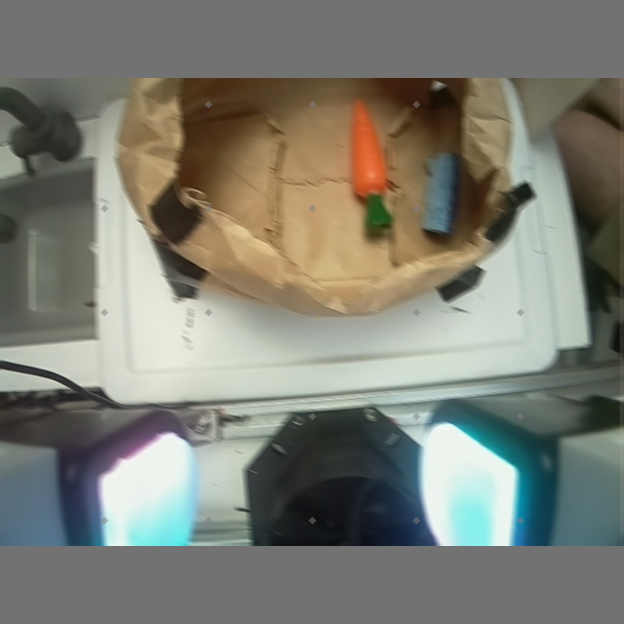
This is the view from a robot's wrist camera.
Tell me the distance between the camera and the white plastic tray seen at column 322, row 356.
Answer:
281 mm.
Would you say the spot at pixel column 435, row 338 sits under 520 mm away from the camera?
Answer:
Yes.
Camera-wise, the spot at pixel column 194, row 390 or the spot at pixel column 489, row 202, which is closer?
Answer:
The spot at pixel column 489, row 202.
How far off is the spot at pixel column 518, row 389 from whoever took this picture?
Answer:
275 mm.
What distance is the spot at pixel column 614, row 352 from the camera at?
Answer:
277 mm.
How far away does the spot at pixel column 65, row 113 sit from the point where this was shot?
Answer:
294 mm.
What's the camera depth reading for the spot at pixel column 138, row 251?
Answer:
291 mm.
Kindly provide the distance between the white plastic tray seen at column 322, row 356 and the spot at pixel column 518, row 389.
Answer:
178 mm.
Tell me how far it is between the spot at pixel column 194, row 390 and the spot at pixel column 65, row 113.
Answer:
305 mm.
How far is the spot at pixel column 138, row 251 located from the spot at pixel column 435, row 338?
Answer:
278 mm.
